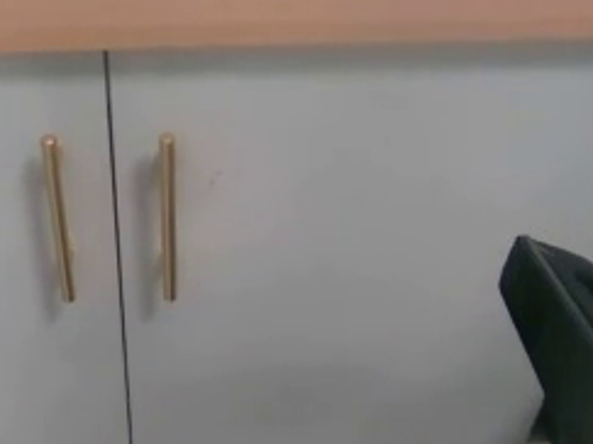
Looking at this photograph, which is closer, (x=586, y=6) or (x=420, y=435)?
(x=586, y=6)

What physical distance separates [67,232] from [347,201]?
8.15 inches

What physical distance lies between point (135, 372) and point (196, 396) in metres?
0.067

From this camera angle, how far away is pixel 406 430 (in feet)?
2.646

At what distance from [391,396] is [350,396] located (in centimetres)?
4.0

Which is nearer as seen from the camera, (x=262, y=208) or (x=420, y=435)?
(x=262, y=208)

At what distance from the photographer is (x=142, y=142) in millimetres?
549

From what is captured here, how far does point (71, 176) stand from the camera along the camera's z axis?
55.5 cm

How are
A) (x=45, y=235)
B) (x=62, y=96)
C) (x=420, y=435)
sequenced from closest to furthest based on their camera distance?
(x=62, y=96)
(x=45, y=235)
(x=420, y=435)

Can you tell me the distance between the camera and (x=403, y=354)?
2.405 feet

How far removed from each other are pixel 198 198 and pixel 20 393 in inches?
10.47

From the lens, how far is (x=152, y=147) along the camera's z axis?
554 mm

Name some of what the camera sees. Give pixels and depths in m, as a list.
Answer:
- cabinet doors [106,274]: 0.619 m

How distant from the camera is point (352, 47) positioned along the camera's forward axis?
0.534 metres

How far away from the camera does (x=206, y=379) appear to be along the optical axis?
2.351 ft

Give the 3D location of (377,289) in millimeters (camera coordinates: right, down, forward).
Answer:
(63, 56, 676)

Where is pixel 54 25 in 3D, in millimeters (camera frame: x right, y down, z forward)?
(-145, -118, 476)

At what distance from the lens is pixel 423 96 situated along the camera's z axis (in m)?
0.567
